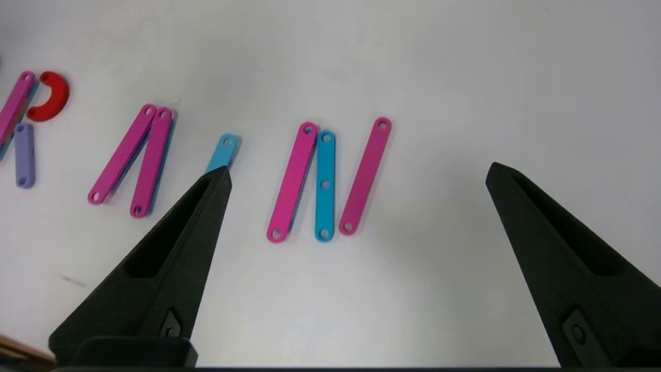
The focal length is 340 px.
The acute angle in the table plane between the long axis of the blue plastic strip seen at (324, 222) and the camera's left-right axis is 89°.
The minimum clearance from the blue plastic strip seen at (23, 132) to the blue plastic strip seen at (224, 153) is 22 centimeters.
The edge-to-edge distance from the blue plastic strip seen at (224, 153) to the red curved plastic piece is 23 centimeters.
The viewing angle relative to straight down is 18°.
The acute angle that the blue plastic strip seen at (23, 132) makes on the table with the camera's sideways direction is 73°.
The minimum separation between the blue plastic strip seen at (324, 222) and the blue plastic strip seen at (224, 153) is 9 centimeters.
